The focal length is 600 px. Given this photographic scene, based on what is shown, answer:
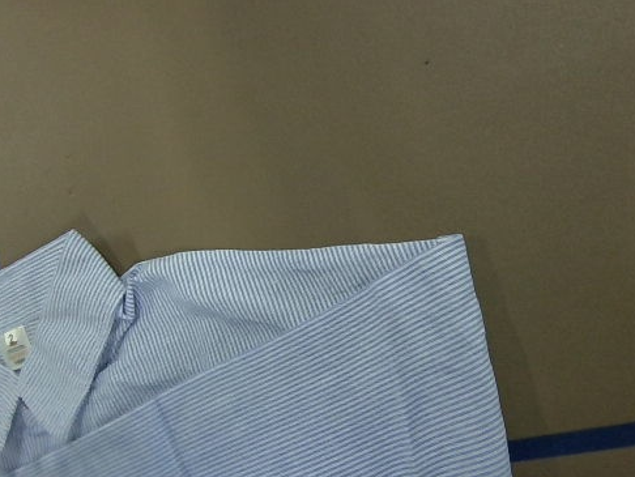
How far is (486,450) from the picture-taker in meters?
0.269

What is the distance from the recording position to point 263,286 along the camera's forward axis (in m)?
0.306

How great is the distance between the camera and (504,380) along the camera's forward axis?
0.275 metres

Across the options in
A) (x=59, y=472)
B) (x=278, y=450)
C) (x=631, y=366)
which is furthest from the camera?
(x=59, y=472)

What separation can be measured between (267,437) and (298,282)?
3.10 inches

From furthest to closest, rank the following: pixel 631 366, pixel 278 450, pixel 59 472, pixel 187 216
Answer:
pixel 59 472, pixel 187 216, pixel 278 450, pixel 631 366

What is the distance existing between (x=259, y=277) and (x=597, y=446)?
6.74 inches

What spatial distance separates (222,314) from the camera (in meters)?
0.315

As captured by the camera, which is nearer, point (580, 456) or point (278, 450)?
point (580, 456)

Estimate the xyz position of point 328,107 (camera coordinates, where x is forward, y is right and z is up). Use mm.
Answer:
(298, 5, 65)

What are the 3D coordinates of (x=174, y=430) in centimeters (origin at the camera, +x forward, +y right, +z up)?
(32.7, -7.7, -10.3)

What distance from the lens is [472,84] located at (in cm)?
27.5

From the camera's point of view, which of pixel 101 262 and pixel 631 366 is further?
pixel 101 262

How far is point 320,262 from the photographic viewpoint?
294 mm

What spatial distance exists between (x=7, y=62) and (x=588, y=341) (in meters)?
0.364

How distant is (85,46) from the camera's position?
0.351 meters

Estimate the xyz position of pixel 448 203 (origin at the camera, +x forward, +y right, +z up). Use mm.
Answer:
(280, 61, 16)

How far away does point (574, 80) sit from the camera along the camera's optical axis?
261 mm

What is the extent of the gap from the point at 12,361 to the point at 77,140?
0.465 ft

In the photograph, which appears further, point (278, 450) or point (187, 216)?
point (187, 216)

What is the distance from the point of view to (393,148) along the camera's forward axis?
0.943 feet

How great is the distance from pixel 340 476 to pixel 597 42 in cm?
23.0

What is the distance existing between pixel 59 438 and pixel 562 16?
34.6 cm
